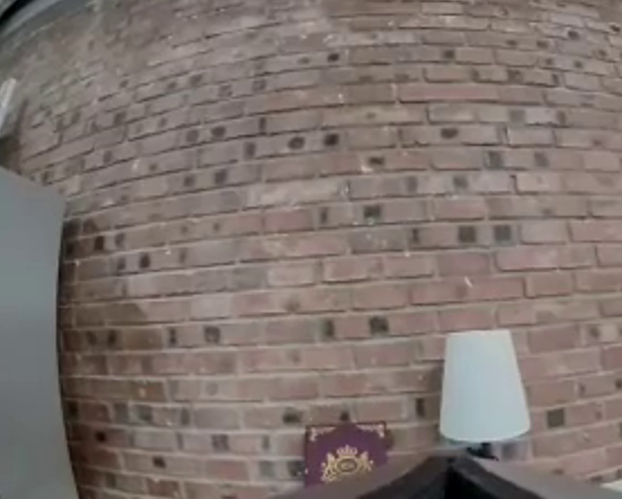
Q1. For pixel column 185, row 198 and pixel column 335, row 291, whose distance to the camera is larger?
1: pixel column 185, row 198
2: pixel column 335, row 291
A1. 1

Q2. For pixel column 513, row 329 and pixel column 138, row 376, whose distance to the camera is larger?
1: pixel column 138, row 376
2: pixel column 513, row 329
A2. 1

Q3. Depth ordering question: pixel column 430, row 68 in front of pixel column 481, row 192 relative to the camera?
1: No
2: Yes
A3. 1

